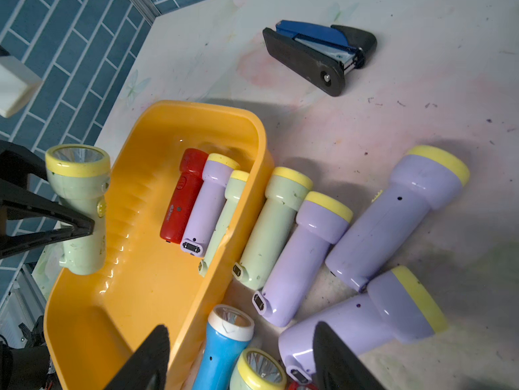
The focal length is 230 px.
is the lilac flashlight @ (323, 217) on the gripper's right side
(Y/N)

Y

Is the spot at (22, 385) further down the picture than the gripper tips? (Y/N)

Y

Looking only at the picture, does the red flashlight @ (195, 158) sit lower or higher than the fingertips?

higher

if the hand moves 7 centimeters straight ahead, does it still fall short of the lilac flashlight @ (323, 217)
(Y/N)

Y

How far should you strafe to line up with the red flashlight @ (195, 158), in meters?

left: 0.055 meters

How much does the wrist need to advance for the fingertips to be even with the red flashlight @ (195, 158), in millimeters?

233 millimeters

